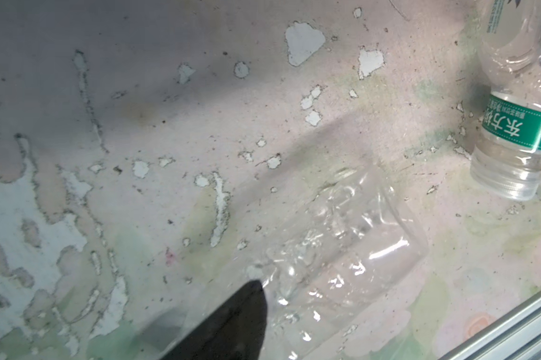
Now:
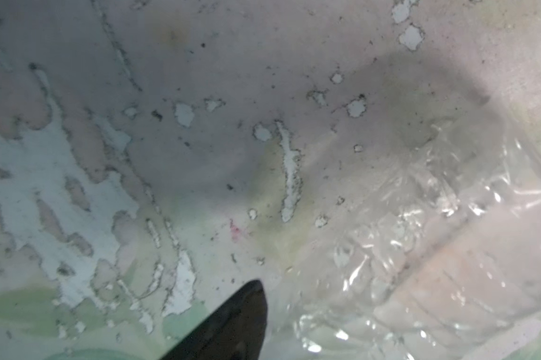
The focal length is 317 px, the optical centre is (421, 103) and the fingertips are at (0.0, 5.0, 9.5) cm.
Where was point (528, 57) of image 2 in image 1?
[389, 130]
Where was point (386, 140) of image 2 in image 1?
[294, 183]
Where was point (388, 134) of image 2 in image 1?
[296, 179]
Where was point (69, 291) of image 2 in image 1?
[0, 323]
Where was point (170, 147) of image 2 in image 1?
[124, 193]
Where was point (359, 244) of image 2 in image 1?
[271, 260]
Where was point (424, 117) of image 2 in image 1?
[321, 168]
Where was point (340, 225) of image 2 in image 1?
[256, 247]
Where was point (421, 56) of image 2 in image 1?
[320, 129]
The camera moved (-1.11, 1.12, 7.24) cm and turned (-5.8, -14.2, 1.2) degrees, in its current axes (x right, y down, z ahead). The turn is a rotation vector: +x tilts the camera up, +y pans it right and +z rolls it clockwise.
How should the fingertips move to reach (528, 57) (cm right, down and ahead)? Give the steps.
In image 1: (389, 130)
Lens distortion: small
With the camera's turn undone = (389, 130) rotated by (5.8, 14.2, -1.2) degrees = (468, 98)
Parallax in x = 468 - 528 = -60 px
Pixels from centre = 468 - 421 = 47 px
Depth = (focal length * move right - pixels from centre * move ahead) / parallax = (317 * (-1.11) - 47 * 7.24) / (-60) = (-351.87 - 340.28) / (-60) = -692.15 / (-60) = 11.5 cm
Right of the camera = (x - centre x) * depth / focal length = (528 - 421) * 11.5 / 317 = 3.9 cm
Down from the camera = (y - centre y) * depth / focal length = (57 - 103) * 11.5 / 317 = -1.7 cm
From the fingertips = (right, down, depth) - fingertips = (3.9, -1.7, 11.5) - (0.0, 5.0, 9.5) = (3.9, -6.7, 2.0) cm
Is that point where the fingertips would close? no
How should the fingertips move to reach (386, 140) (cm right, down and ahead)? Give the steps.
In image 1: (294, 183)
Lens distortion: small
With the camera's turn undone = (294, 183) rotated by (5.8, 14.2, -1.2) degrees = (381, 147)
Parallax in y = 147 - 140 = 7 px, too small to triangulate
Depth ~ 11.9 cm
Right of the camera = (x - centre x) * depth / focal length = (386 - 421) * 11.9 / 317 = -1.3 cm
Down from the camera = (y - centre y) * depth / focal length = (140 - 103) * 11.9 / 317 = 1.4 cm
From the fingertips = (right, down, depth) - fingertips = (-1.3, 1.4, 11.9) - (0.0, 5.0, 9.5) = (-1.3, -3.6, 2.4) cm
Is that point where the fingertips would close? no
